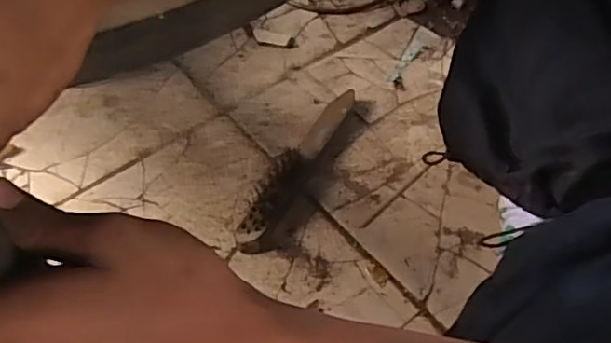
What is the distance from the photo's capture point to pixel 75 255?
233 millimetres

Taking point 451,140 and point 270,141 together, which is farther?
point 270,141

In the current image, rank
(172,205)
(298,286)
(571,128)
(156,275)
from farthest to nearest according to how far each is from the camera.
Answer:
(172,205) → (298,286) → (571,128) → (156,275)

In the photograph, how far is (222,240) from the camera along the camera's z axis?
0.612m

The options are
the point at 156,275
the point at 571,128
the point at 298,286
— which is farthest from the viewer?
the point at 298,286

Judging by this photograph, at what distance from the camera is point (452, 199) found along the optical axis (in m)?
0.616

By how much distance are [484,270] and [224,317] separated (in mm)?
389

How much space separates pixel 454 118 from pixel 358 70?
8.82 inches

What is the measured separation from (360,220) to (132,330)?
408mm

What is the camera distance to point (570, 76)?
1.630 feet

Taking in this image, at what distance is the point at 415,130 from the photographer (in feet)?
2.235

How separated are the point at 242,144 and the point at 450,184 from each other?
24.0cm

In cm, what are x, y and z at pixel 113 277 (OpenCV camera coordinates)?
(-7.2, 3.9, 22.1)

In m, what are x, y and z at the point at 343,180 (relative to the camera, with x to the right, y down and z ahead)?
(0.041, 0.010, 0.647)

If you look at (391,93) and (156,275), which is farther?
(391,93)

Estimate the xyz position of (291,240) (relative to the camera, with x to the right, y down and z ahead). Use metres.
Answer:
(-0.014, 0.071, 0.607)

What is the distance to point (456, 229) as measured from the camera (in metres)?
0.591

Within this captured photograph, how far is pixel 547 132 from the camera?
489 mm

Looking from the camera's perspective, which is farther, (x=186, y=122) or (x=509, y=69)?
(x=186, y=122)

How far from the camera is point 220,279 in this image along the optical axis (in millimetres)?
240

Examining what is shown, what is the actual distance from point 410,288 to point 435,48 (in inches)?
13.92

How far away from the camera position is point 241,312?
234 millimetres

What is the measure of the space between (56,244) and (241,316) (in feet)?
0.261
